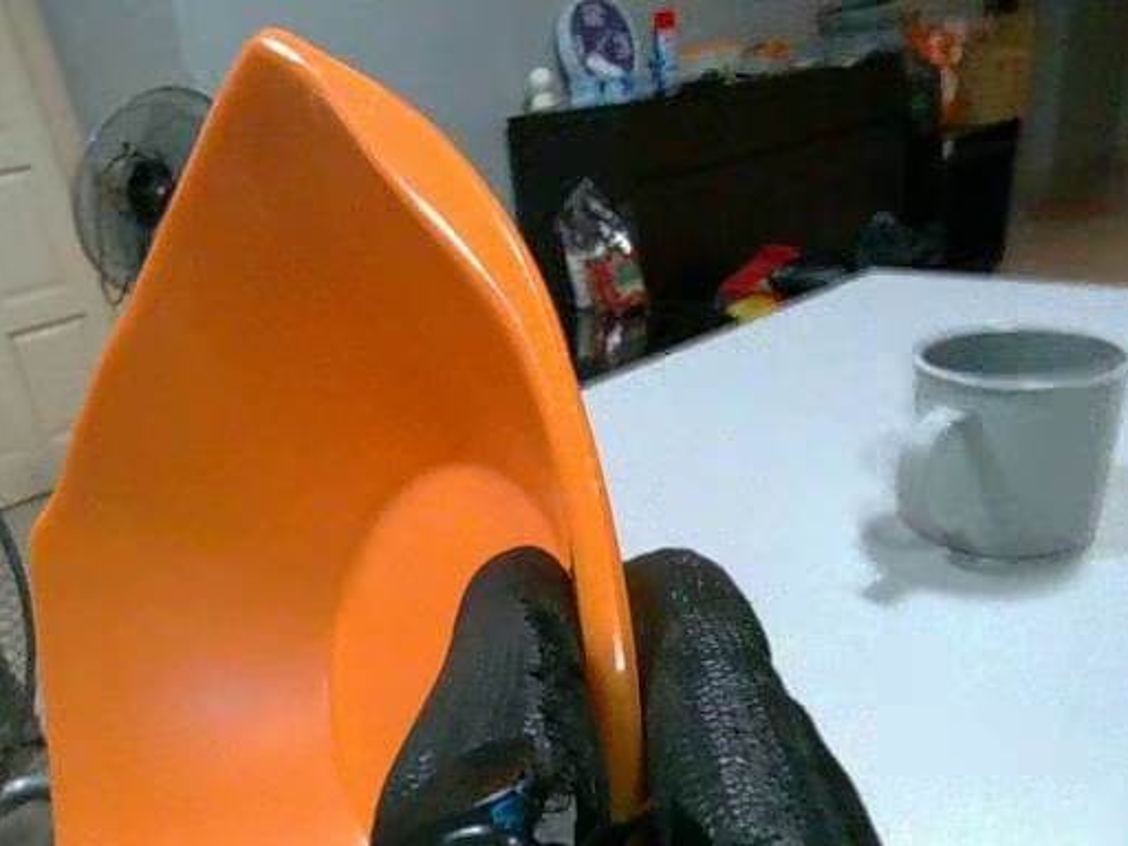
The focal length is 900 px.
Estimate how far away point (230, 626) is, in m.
0.19
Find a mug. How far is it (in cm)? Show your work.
Location: (1007, 439)
Opposite edges: (914, 426), (1112, 458)
Apparent span = sqrt((1112 - 914)^2 + (458 - 426)^2) = 201 px
Real span: about 7.9 cm
Depth = focal length * real span / apparent span = 900 * 7.9 / 201 = 35.4 cm
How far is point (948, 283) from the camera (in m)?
0.77
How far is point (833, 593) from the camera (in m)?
0.39
